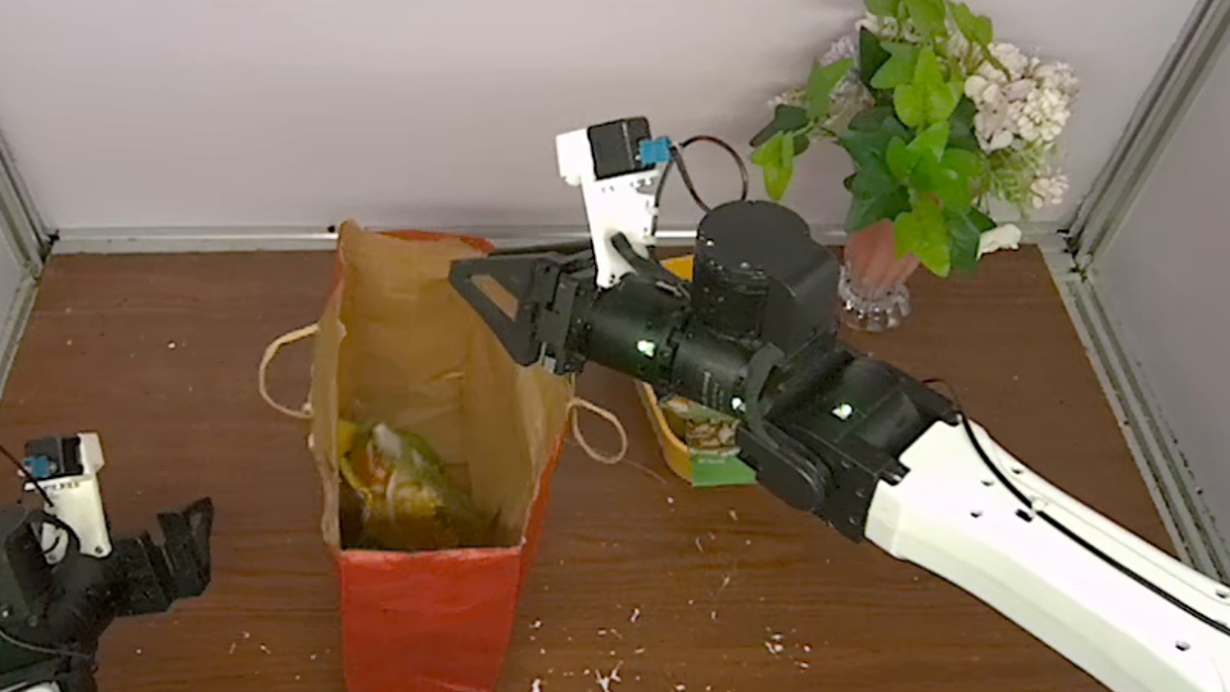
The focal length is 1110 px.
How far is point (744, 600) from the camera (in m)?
0.96
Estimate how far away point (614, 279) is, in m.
0.63
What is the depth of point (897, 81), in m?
0.89
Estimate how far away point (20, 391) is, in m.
1.12
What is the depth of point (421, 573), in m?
0.71
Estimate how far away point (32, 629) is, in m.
0.69
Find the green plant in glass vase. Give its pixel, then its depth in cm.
(923, 104), 88.8 cm
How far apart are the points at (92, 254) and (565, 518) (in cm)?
62.9
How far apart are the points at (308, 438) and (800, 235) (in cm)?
36.3
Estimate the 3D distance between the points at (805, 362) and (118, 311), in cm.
84.0
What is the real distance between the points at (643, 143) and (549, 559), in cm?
48.7
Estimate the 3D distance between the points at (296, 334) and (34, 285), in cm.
60.8
